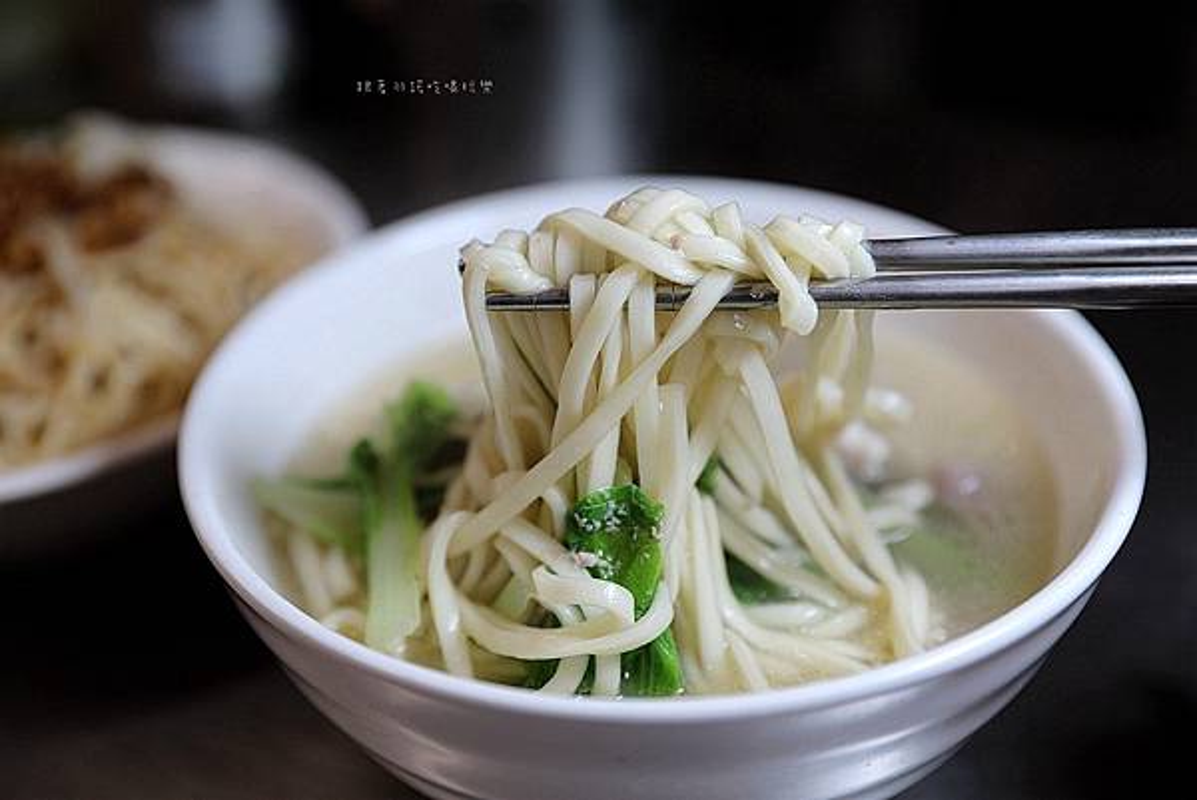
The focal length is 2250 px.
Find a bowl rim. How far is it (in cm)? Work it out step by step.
Pixel: (673, 709)
Edges: (194, 525), (1120, 541)
Size in the image = √((1120 - 194)² + (541 - 525)²) = 926 px
True size ≈ 15.5 cm
Distance from the camera = focal length · true size / size in the image = 2250 · 15.5 / 926 = 37.7 cm
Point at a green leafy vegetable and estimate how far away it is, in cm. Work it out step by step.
Pixel: (398, 509)
Edges: (380, 649), (415, 382)
Size in the image = √((415 - 380)² + (649 - 382)²) = 269 px
True size ≈ 5.3 cm
Distance from the camera = focal length · true size / size in the image = 2250 · 5.3 / 269 = 44.3 cm
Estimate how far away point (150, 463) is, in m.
0.497
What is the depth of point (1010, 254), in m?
0.394
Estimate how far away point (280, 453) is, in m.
0.478
